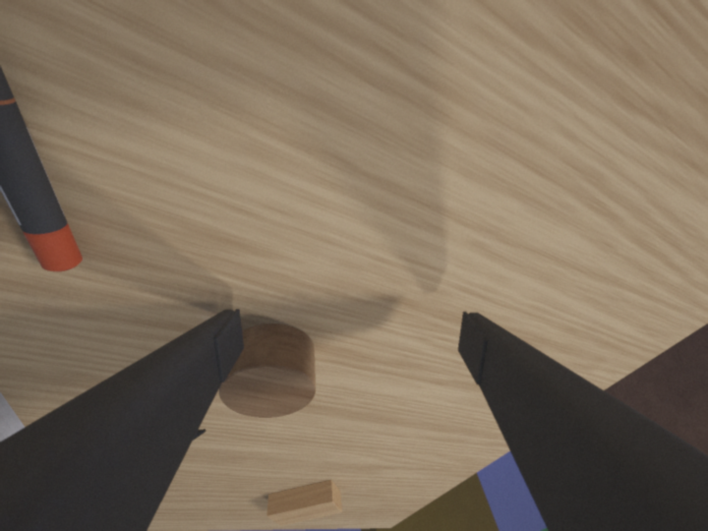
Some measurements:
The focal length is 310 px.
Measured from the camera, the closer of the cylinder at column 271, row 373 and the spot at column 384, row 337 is the cylinder at column 271, row 373.
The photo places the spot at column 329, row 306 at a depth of 0.126 m.
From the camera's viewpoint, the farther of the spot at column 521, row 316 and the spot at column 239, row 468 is the spot at column 239, row 468.
